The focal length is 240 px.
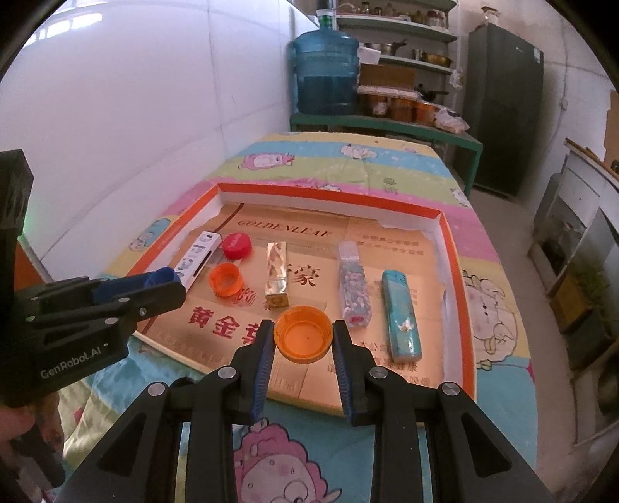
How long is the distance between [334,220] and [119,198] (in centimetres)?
30.4

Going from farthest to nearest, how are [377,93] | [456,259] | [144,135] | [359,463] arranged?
1. [377,93]
2. [144,135]
3. [456,259]
4. [359,463]

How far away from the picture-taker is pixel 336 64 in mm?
691

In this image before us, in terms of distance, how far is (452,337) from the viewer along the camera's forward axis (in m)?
0.16

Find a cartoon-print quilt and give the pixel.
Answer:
(348, 163)

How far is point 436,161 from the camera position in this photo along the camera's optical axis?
0.48 m

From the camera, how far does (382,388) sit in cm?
6.7

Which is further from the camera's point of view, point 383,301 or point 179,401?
point 383,301

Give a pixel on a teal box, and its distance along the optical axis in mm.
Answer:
(400, 319), 168 mm

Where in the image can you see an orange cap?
(303, 339)

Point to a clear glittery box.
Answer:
(353, 284)

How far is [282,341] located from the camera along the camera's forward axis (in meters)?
0.11

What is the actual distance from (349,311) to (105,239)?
0.32 meters

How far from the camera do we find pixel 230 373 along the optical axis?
3.01 inches

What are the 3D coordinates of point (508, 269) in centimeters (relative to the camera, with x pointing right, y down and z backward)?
(107.4, 2.2, -91.6)

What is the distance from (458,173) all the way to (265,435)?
2323 mm

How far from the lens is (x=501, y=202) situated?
55.72 inches

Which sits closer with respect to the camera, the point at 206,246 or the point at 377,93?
the point at 206,246

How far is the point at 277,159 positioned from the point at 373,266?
342 mm

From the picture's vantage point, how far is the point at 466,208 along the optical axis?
31.8cm

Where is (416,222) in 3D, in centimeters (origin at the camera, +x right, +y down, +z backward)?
(13.3, -5.1, -26.0)
